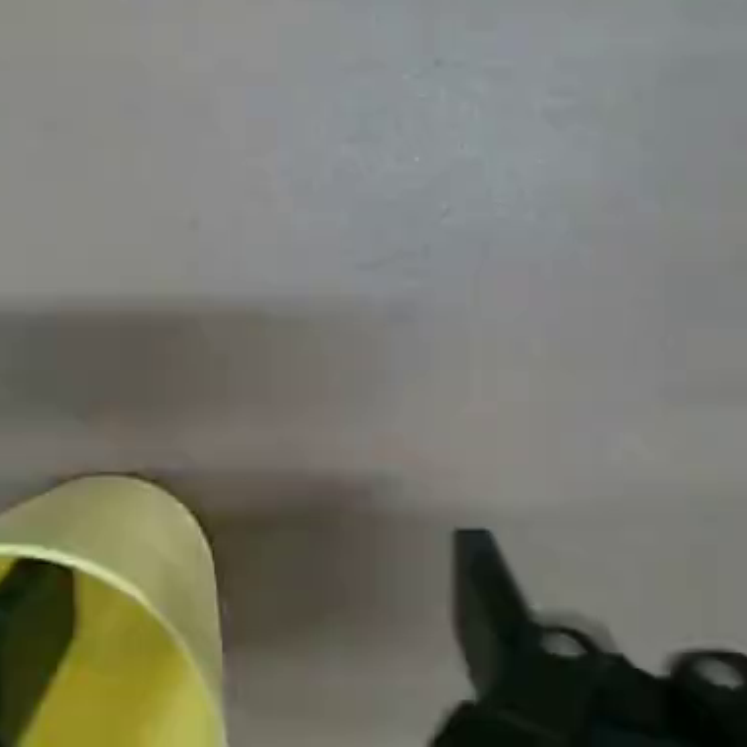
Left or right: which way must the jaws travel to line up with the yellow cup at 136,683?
Confirmed: left.

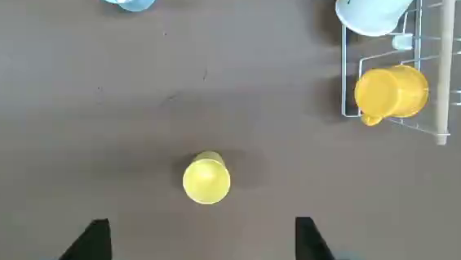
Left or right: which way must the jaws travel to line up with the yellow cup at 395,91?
Confirmed: right.

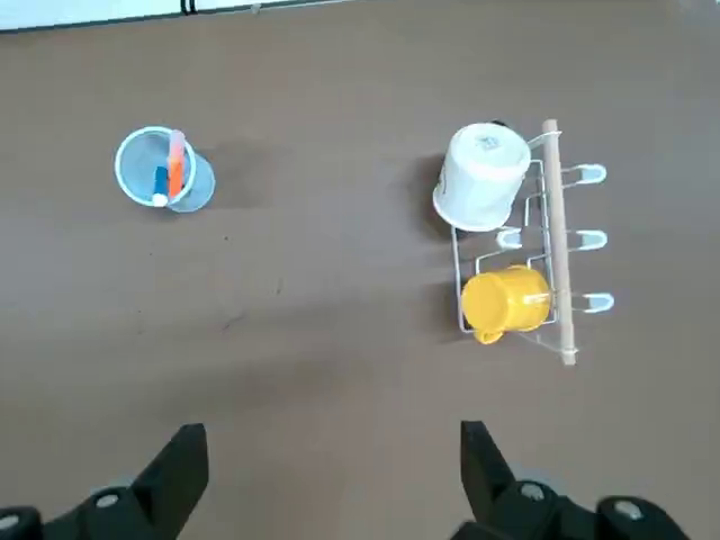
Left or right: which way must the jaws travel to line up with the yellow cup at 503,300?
Confirmed: right.

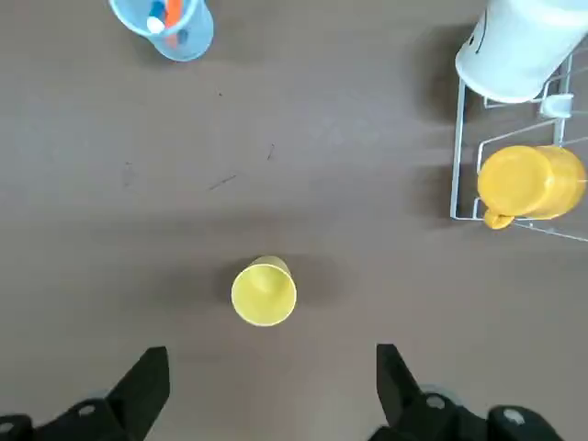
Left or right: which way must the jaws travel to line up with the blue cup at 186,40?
Confirmed: left.

